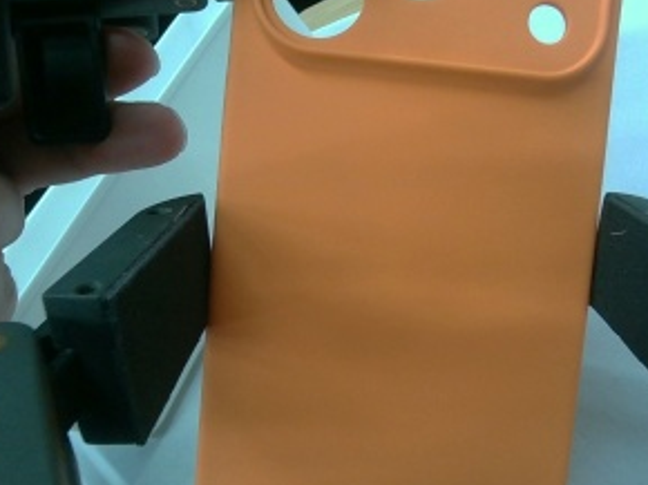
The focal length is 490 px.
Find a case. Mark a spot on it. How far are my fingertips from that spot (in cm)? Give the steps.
Where the fingertips would meet: pixel (406, 260), depth ≈ 11.2 cm
Case: pixel (410, 300), depth ≈ 9.0 cm
Ahead = object depth - fingertip depth = 9.0 - 11.2 = -2.2 cm
Right of the fingertips ≈ -0.1 cm
Down from the fingertips ≈ 0.6 cm
Total distance = √(ahead² + right² + down²) = √((-2.2)² + (-0.1)² + 0.6²) = 2.3 cm
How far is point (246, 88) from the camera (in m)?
0.097
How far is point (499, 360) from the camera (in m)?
0.091
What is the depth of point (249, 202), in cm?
8.9
